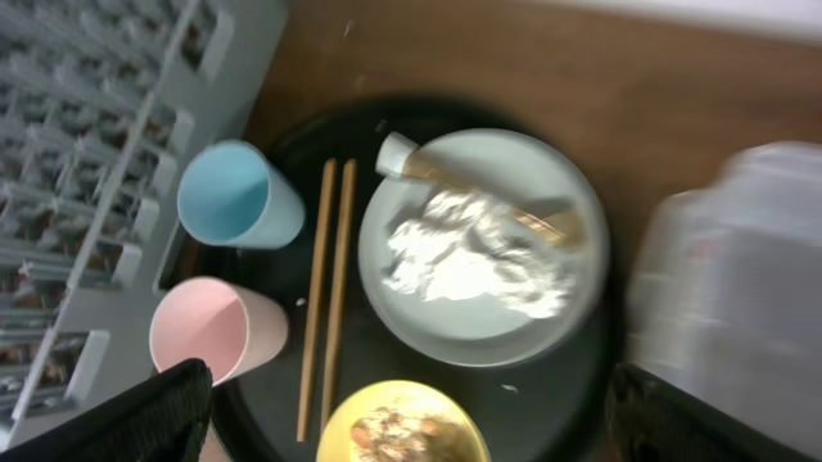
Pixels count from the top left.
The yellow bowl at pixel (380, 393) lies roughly 9.9 inches from the fingertips.
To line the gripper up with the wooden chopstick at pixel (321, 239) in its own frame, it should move 3.1 inches to the left and 3.6 inches down.
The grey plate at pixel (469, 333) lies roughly 9.9 inches from the fingertips.
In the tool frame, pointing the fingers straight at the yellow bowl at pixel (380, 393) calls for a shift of 0.9 inches to the left and 7.1 inches down.
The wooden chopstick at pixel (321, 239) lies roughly 11.5 inches from the fingertips.
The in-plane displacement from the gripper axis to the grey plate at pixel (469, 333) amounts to 1.9 inches to the right and 5.7 inches down.
